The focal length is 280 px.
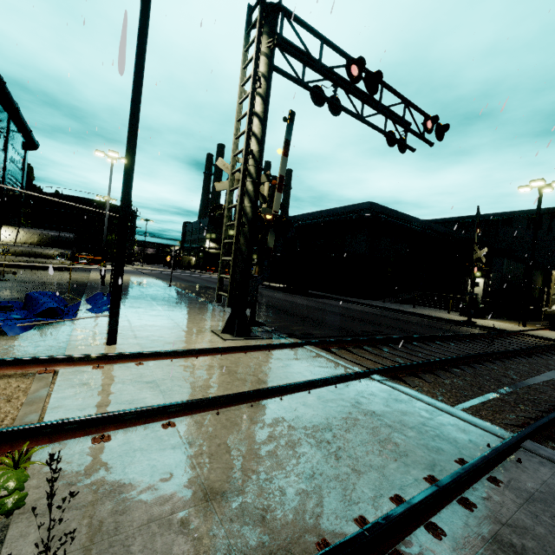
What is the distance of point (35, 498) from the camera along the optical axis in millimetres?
2061

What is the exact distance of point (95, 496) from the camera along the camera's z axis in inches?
84.0

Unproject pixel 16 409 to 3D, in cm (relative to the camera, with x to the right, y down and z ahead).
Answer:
(-311, 157, 330)

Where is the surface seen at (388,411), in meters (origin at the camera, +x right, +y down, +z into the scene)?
(1.64, 1.99, 4.11)

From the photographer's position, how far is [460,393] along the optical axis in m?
5.83

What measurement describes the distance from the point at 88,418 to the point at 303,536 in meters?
2.33

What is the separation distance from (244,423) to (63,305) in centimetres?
861

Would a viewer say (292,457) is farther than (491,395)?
No

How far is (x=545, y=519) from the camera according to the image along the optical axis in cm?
240

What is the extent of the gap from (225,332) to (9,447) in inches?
199

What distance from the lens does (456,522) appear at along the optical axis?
2.27 m

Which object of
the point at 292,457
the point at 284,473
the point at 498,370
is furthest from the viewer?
the point at 498,370

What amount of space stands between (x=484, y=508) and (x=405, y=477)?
636 millimetres

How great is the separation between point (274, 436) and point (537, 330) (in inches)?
875

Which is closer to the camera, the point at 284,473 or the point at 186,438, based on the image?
the point at 284,473

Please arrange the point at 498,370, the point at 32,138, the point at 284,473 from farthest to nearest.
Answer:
1. the point at 32,138
2. the point at 498,370
3. the point at 284,473

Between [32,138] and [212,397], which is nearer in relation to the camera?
[212,397]

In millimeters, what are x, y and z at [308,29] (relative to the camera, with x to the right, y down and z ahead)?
(853, -6862, 7691)

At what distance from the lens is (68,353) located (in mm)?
5000

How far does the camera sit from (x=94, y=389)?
378cm

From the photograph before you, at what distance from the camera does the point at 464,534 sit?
2.16 m

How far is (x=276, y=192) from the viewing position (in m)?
9.58

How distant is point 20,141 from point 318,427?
46.1 metres
